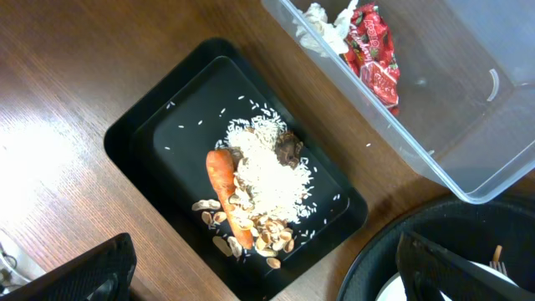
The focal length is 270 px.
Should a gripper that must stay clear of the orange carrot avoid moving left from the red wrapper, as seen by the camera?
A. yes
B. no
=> A. yes
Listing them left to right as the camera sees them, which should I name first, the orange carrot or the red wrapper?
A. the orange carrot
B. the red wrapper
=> A. the orange carrot
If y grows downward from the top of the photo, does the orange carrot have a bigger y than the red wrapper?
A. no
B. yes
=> B. yes
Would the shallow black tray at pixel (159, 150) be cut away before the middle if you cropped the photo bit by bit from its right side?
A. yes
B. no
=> B. no
